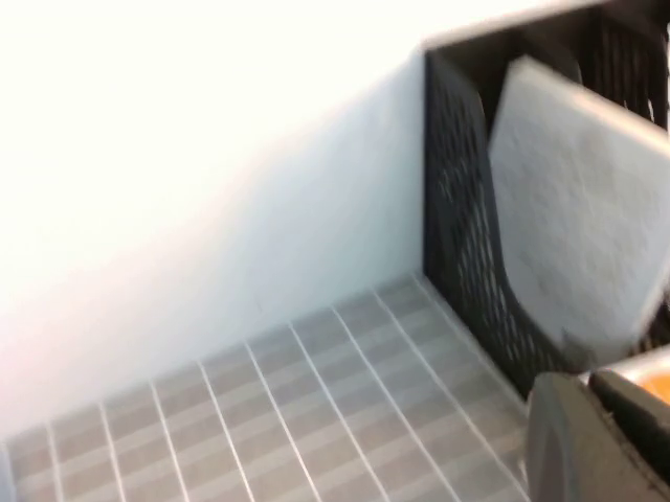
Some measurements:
Input: What's the depth of the stand @ (461, 230) in this frame? Tell me briefly.
Output: Looks like 58.9 centimeters.
Input: What's the distance to pixel (275, 46) from the camera position? Tell me briefly.
Output: Looks like 46.3 centimeters.
Input: How far away does pixel (499, 364) sit from the point where this was shot? Tell me briefly.
Output: It's 60.6 centimeters away.
Input: distance from camera to pixel (398, 338)? Tell me briefly.
Output: Looks like 65.1 centimeters.
Input: What's the depth of pixel (172, 37) in this frame? Tell me briefly.
Output: Somewhere near 42.5 centimeters.
Input: So how far away from us is pixel (135, 197) in this picture? Tell me briefly.
Output: 49.0 centimeters from the camera.
